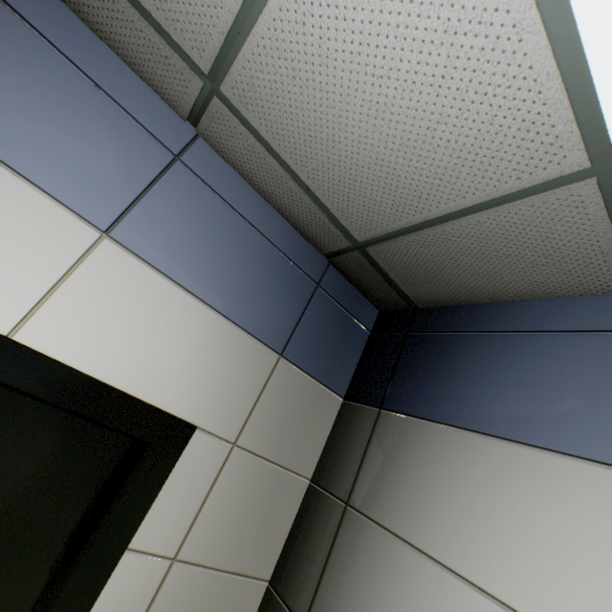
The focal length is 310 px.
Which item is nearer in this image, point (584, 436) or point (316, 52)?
point (316, 52)

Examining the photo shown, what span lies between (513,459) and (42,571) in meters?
1.83

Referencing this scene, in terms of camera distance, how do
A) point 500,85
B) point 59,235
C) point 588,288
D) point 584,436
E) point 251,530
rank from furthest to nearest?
point 251,530 > point 588,288 > point 59,235 > point 584,436 > point 500,85

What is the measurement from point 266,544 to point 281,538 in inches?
3.6

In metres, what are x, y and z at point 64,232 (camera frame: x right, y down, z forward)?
(-0.93, -0.28, 1.18)

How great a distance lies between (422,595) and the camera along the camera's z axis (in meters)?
1.11

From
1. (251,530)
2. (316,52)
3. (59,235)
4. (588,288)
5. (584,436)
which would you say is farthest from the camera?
(251,530)

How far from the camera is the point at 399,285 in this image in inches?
72.6

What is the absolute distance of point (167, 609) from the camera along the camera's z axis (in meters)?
1.29

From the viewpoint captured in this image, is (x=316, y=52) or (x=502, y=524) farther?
(x=502, y=524)

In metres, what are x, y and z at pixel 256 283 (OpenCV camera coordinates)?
(-0.27, -0.12, 1.65)

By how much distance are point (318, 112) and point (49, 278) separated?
1185 mm

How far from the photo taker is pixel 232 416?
4.99 feet

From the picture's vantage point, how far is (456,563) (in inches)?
42.9

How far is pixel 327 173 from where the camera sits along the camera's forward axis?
1.37 metres

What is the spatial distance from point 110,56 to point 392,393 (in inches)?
82.2

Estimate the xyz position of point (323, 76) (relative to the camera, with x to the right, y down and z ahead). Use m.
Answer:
(0.06, -0.77, 1.03)

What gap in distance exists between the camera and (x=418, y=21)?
0.81 meters

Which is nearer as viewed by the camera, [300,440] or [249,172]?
[249,172]

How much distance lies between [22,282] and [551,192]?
186cm

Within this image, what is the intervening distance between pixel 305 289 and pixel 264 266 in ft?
0.98

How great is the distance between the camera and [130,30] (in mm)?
1202

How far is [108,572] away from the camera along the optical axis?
3.80 ft
